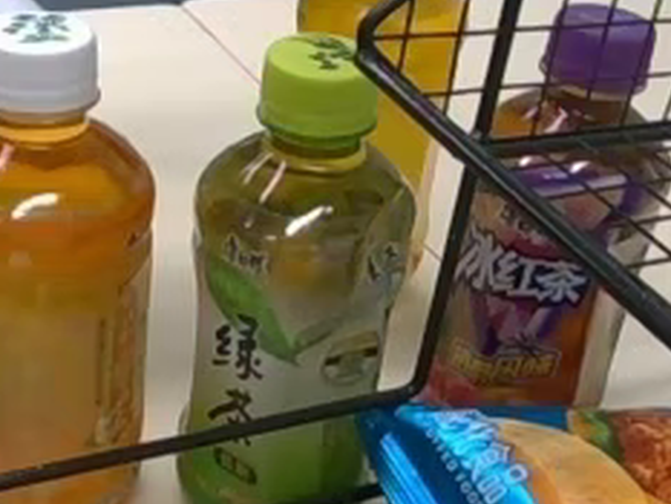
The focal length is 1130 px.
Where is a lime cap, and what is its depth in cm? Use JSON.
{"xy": [318, 96], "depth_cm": 27.3}
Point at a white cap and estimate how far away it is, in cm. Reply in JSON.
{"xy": [38, 59], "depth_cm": 26.4}
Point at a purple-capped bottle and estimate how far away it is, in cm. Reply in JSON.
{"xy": [531, 321], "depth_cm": 34.0}
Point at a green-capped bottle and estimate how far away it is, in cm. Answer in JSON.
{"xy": [306, 217], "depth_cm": 28.5}
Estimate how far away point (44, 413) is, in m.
0.30
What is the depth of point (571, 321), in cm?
34.0
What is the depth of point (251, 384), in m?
0.30
